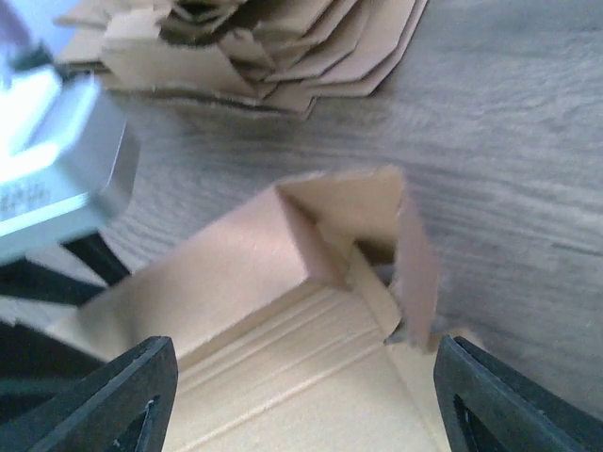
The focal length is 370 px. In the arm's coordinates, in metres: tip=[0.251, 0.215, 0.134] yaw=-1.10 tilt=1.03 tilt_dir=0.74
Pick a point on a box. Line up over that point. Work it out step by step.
Box: at (283, 377)
Going straight down, the gripper lands at: (401, 400)
Offset right in the picture ≈ -0.066 m
Offset up in the picture ≈ 0.014 m
Picture right, in the arm's axes = (cos(yaw), sin(yaw)) = (cos(-1.10), sin(-1.10)) = (0.454, -0.891)
Picture up, in the arm's axes = (-sin(yaw), cos(yaw)) = (0.891, 0.454)
Move = offset right * picture right + offset up * picture up = -0.066 * (0.454, -0.891) + 0.014 * (0.891, 0.454) = (-0.017, 0.065) m
New position = tip + move = (0.251, 0.215) + (-0.017, 0.065) = (0.234, 0.280) m
Distance to move = sqrt((-0.017)^2 + 0.065^2) = 0.067 m
Lined up to begin with (within 0.02 m)? 0.067 >= 0.02, so no
